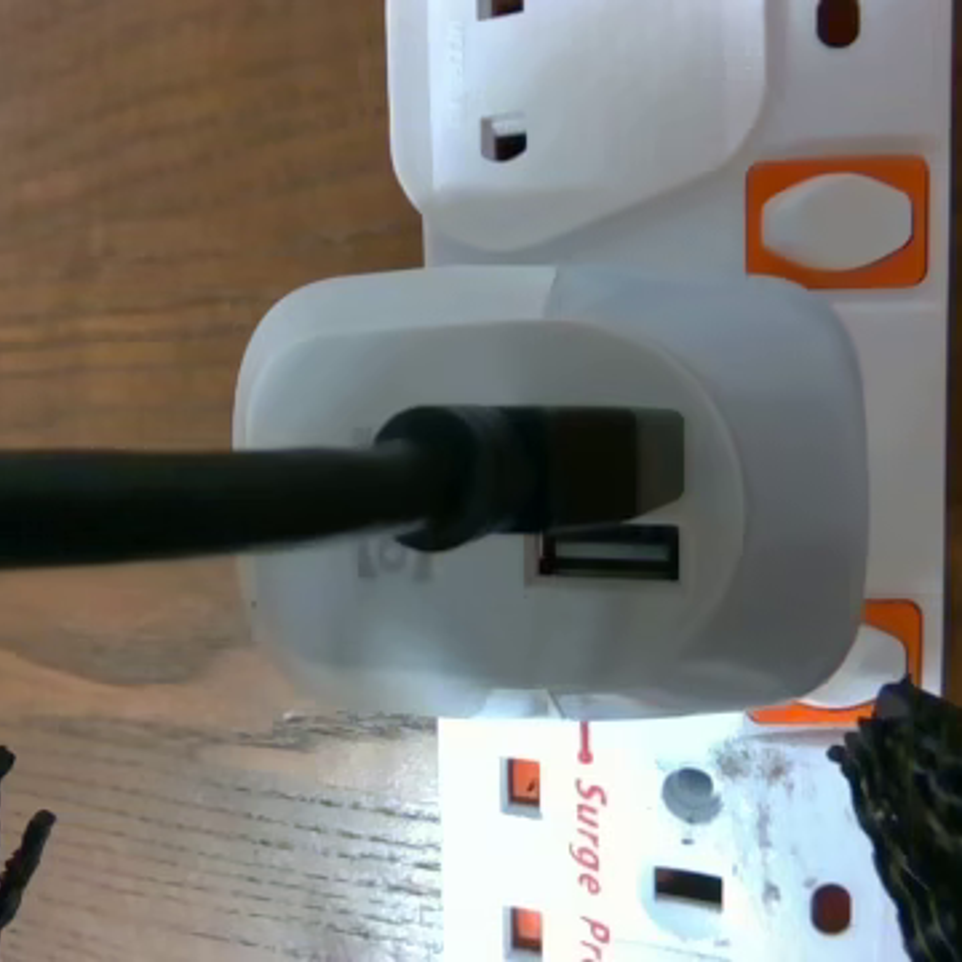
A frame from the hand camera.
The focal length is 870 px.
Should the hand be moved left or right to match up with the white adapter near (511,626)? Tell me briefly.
The lateral correction needed for the white adapter near (511,626) is to the right.

